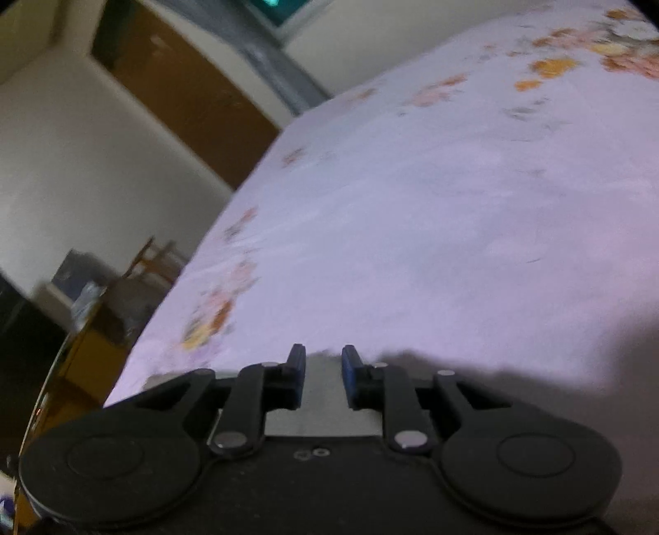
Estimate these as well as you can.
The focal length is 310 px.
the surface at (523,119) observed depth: 250 mm
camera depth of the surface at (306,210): 484 mm
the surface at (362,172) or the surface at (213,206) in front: The surface at (362,172)
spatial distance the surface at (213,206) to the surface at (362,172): 2235 mm
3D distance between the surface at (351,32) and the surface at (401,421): 1678 mm
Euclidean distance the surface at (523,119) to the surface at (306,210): 348 mm
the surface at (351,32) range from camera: 1146 mm
